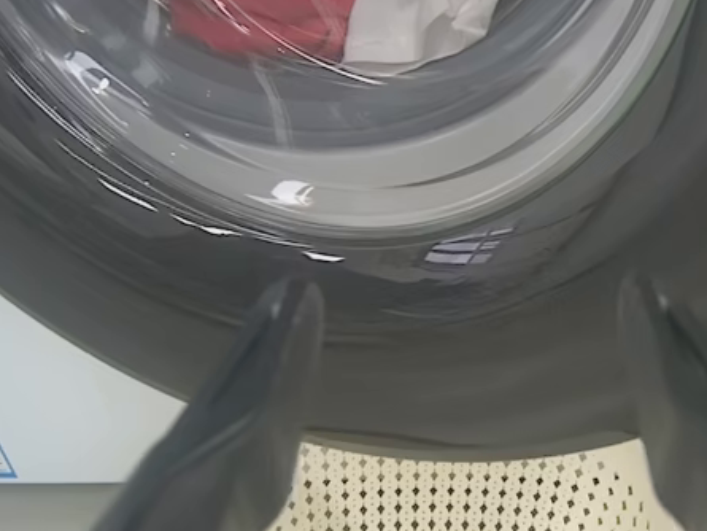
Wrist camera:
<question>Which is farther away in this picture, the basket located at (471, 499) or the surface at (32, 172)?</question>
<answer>the basket located at (471, 499)</answer>
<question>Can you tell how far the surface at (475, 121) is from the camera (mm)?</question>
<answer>386 mm</answer>
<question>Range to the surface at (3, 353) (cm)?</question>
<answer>51 cm</answer>
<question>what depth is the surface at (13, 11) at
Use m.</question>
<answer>0.37 m</answer>
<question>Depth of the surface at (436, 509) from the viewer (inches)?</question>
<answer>22 in</answer>
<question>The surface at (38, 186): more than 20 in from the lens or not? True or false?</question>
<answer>false</answer>
